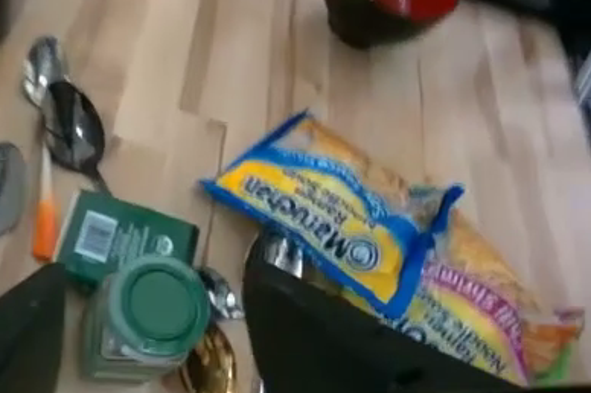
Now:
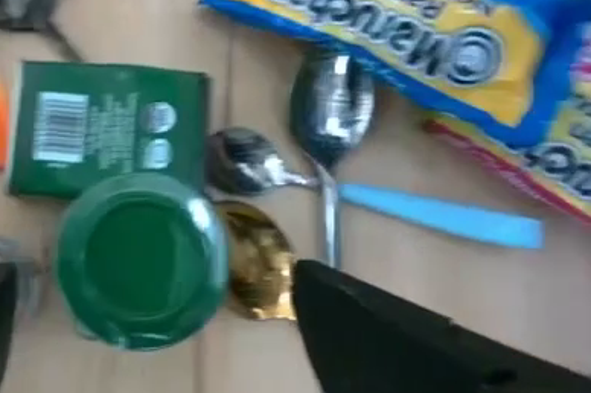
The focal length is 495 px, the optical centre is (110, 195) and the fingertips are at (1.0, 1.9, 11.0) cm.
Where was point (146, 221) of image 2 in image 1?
[164, 279]
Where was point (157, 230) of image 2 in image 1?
[169, 287]
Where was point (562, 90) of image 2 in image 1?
[418, 290]
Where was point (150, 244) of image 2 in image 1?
[164, 293]
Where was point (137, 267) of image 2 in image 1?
[156, 305]
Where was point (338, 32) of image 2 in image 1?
[284, 221]
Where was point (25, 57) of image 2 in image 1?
[81, 187]
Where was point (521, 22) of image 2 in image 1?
[390, 239]
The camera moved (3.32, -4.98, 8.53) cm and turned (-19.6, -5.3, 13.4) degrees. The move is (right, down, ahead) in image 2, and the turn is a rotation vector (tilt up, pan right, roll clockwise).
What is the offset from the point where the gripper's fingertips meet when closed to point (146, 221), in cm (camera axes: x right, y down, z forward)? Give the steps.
In image 1: (164, 279)
Lens distortion: small
Without the rotation = (164, 279) rotated by (19.6, 5.3, -13.4) degrees = (210, 89)
Disparity in y = 89 - 221 = -132 px
Pixels from centre = 89 - 195 = -106 px
Depth = (focal length · move down - pixels from centre · move ahead) / disparity = (495 · (-4.98) - (-106) · 8.53) / (-132) = (-2465.1 - (-904.18)) / (-132) = -1560.92 / (-132) = 11.8 cm
Right of the camera = (x - centre x) · depth / focal length = (146 - 110) · 11.8 / 495 = 0.9 cm
Down from the camera = (y - centre y) · depth / focal length = (221 - 195) · 11.8 / 495 = 0.6 cm
From the fingertips = (right, down, depth) - fingertips = (0.9, 0.6, 11.8) - (1.0, 1.9, 11.0) = (-0.1, -1.3, 0.8) cm
Is that point where the fingertips would close? maybe
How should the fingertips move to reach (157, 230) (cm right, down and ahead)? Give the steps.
In image 1: (169, 287)
Lens distortion: small
Without the rotation = (169, 287) rotated by (19.6, 5.3, -13.4) degrees = (216, 95)
Disparity in y = 95 - 230 = -135 px
Pixels from centre = 95 - 195 = -100 px
Depth = (focal length · move down - pixels from centre · move ahead) / disparity = (495 · (-4.98) - (-100) · 8.53) / (-135) = (-2465.1 - (-853)) / (-135) = -1612.1 / (-135) = 11.9 cm
Right of the camera = (x - centre x) · depth / focal length = (157 - 110) · 11.9 / 495 = 1.1 cm
Down from the camera = (y - centre y) · depth / focal length = (230 - 195) · 11.9 / 495 = 0.8 cm
From the fingertips = (right, down, depth) - fingertips = (1.1, 0.8, 11.9) - (1.0, 1.9, 11.0) = (0.1, -1.1, 0.9) cm
Is that point where the fingertips would close? maybe
